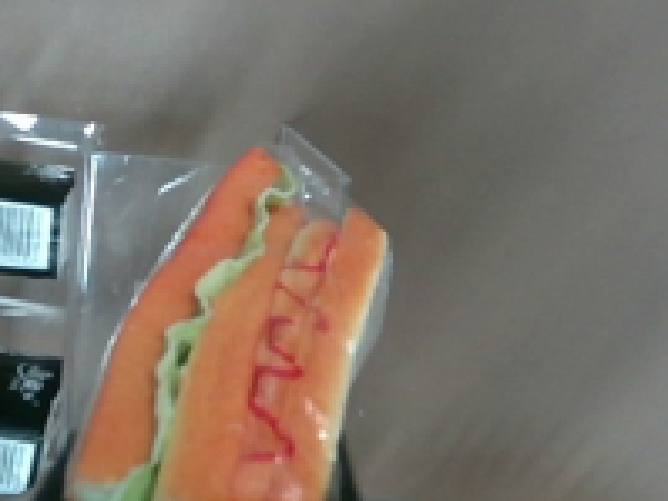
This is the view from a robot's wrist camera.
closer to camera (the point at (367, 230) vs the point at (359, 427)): the point at (367, 230)
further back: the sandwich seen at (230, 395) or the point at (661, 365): the point at (661, 365)
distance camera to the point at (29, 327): 357 mm
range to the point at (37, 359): 263 mm
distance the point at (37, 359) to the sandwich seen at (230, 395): 156 mm
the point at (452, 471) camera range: 419 mm
